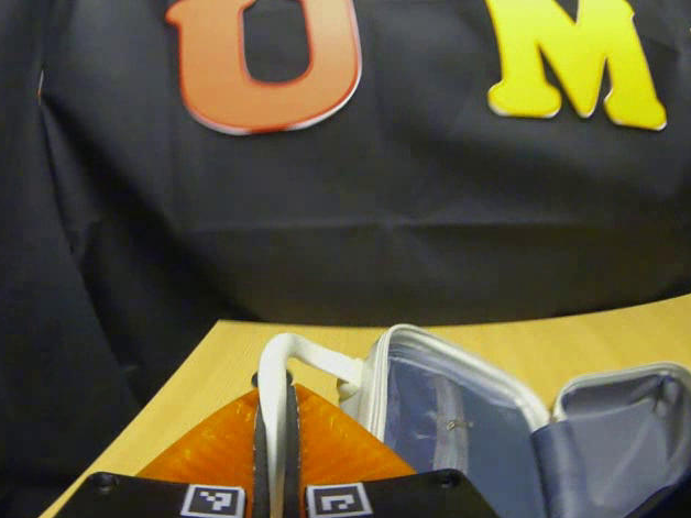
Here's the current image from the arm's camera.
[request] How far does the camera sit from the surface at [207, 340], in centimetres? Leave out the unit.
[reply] 47.1
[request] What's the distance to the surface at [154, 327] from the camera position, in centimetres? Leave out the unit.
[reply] 54.2
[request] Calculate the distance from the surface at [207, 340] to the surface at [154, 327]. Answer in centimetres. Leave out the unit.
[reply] 15.0
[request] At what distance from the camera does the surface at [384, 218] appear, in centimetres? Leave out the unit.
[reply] 46.1
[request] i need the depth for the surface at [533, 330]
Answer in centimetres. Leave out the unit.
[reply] 47.7
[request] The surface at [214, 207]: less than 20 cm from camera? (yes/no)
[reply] no
